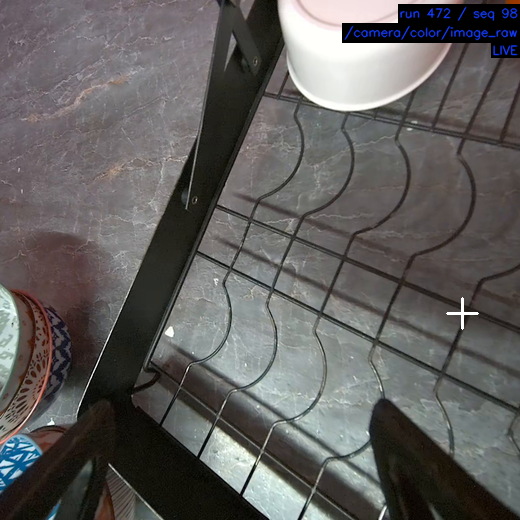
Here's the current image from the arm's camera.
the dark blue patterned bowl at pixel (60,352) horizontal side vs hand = left
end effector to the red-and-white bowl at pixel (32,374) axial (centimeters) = 10.1
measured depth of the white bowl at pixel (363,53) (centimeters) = 15.7
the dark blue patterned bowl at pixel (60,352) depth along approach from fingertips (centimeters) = 12.9
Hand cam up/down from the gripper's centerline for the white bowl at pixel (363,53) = up
